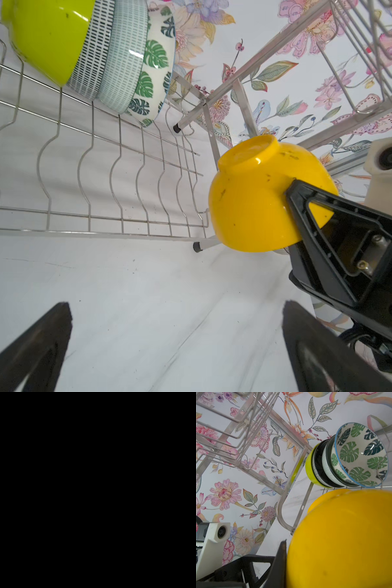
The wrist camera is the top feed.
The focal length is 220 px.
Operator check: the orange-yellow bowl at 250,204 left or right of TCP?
right

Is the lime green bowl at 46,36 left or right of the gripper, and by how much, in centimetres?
left by 9.8 centimetres

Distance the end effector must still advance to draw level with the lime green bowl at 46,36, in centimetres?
approx. 14.1 centimetres

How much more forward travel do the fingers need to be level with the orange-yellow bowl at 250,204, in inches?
approx. 3.3 inches

